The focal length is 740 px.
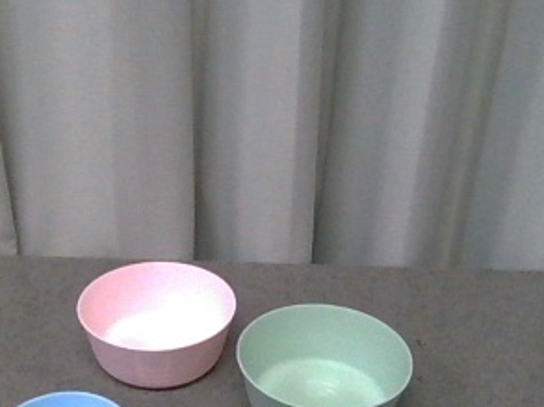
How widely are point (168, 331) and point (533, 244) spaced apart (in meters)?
0.37

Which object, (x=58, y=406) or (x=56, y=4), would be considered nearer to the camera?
(x=58, y=406)

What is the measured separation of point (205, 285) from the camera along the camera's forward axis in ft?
1.97

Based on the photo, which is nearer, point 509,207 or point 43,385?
point 43,385

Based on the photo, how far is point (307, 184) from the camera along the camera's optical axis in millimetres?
694

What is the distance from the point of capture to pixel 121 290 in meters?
0.60

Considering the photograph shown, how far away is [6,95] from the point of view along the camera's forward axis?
65.2cm

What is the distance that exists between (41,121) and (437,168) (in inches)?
14.30

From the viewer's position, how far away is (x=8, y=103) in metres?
0.66

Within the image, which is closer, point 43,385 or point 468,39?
point 43,385

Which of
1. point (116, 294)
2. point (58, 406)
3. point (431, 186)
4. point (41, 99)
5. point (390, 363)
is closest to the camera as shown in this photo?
point (58, 406)

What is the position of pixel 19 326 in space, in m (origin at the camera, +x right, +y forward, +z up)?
(-0.213, 0.600, -0.103)

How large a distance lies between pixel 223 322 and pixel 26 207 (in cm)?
25.9

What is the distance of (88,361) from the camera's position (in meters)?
0.56

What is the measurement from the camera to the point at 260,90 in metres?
0.65

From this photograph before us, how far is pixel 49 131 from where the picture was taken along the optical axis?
2.169 feet

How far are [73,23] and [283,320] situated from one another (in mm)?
297

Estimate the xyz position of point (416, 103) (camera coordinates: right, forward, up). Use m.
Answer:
(0.124, 0.668, 0.085)

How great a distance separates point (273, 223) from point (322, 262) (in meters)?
0.08

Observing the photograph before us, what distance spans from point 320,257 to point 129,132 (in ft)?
0.77

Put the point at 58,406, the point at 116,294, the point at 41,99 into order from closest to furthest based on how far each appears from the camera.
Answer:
1. the point at 58,406
2. the point at 116,294
3. the point at 41,99

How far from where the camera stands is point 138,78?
0.62 m

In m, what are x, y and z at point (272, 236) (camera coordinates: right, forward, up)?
(-0.001, 0.718, -0.033)
